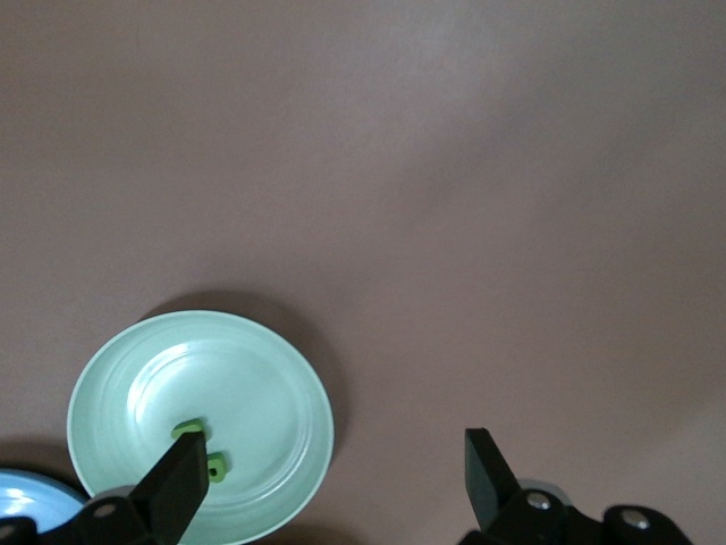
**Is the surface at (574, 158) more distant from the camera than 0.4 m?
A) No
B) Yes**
A) No

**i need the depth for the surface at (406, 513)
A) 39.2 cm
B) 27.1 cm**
A) 39.2 cm

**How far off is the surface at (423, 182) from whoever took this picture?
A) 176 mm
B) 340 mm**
B) 340 mm

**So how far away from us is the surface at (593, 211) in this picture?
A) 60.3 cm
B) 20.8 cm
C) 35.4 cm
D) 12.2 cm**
C) 35.4 cm

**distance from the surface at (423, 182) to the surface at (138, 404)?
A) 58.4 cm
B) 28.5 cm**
B) 28.5 cm

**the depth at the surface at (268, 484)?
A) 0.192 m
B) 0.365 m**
B) 0.365 m

